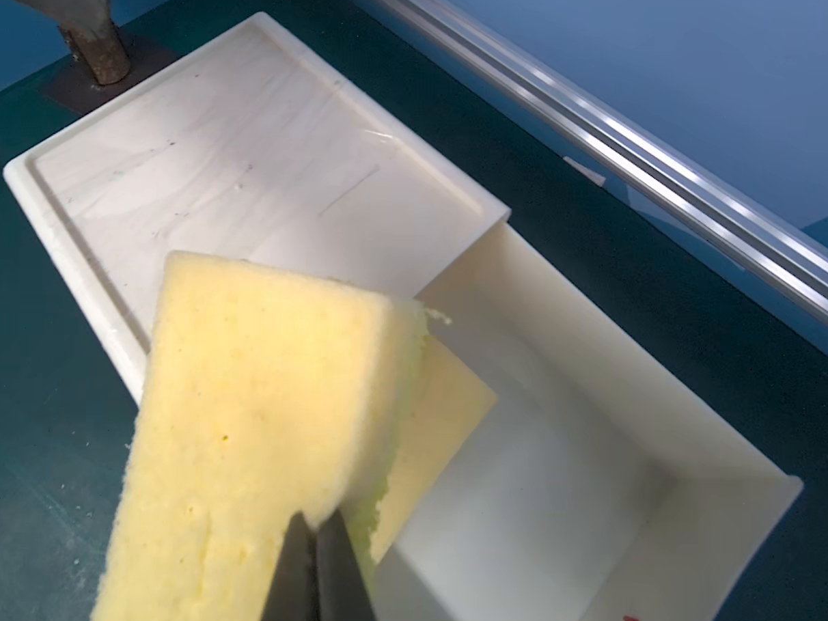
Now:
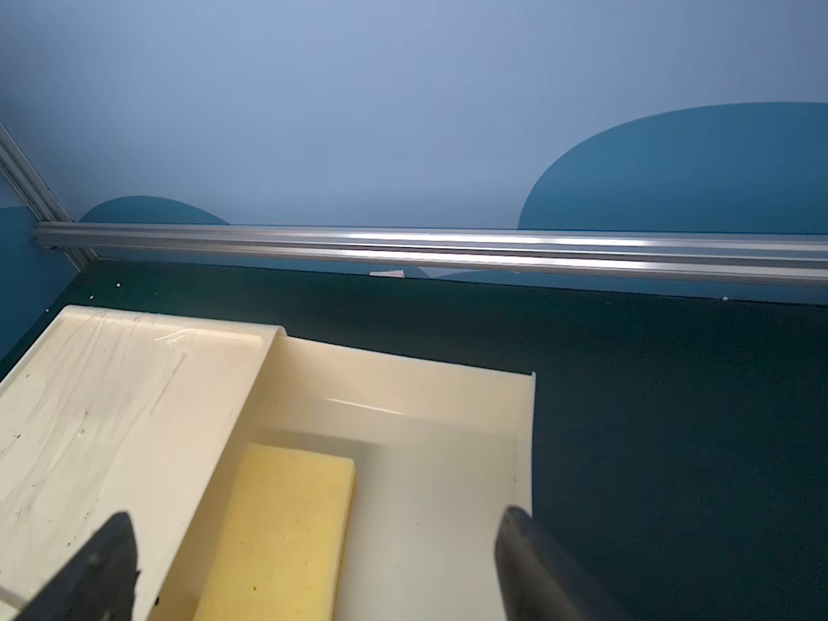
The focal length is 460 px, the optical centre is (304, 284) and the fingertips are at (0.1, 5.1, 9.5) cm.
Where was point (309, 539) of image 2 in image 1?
[417, 442]
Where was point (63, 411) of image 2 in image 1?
[226, 147]
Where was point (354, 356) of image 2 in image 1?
[559, 291]
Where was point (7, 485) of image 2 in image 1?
[149, 193]
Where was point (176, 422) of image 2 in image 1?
[343, 246]
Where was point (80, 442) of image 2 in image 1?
[235, 197]
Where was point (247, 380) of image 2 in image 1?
[445, 253]
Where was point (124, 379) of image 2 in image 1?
[301, 152]
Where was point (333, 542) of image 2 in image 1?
[438, 459]
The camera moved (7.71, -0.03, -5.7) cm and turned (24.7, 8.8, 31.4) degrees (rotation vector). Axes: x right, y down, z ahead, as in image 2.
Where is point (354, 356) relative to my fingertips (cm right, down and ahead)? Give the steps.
Same point in image 1: (559, 291)
Lens distortion: small
Without the rotation = (559, 291) rotated by (-24.7, -8.8, -31.4) degrees = (503, 367)
Disparity in x = 503 − 354 = 149 px
Pixels from centre = 503 − 304 = 199 px
Depth = (focal length × move right − pixels from centre × move ahead) ÷ disparity = (460 × 7.71 − 199 × (-5.7)) ÷ 149 = (3546.6 − (-1134.3)) ÷ 149 = 4680.9 ÷ 149 = 31.4 cm
Right of the camera ≈ 3.4 cm
Down from the camera ≈ 4.6 cm
From the fingertips = (right, down, depth) − fingertips = (3.4, 4.6, 31.4) − (0.1, 5.1, 9.5) = (3.3, -0.5, 21.9) cm
Is that point where the fingertips would close? no
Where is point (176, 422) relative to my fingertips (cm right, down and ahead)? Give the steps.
Same point in image 1: (343, 246)
Lens distortion: small
Without the rotation = (343, 246) rotated by (-24.7, -8.8, -31.4) degrees = (304, 445)
Disparity in x = 304 − 176 = 128 px
Pixels from centre = 304 − 304 = 0 px
Depth = (focal length × move right − pixels from centre × move ahead) ÷ disparity = (460 × 7.71 − 0 × (-5.7)) ÷ 128 = (3546.6 − 0) ÷ 128 = 3546.6 ÷ 128 = 27.7 cm
Right of the camera ≈ -7.7 cm
Down from the camera ≈ 7.8 cm
From the fingertips = (right, down, depth) − fingertips = (-7.7, 7.8, 27.7) − (0.1, 5.1, 9.5) = (-7.8, 2.7, 18.2) cm
Is that point where the fingertips would close? no
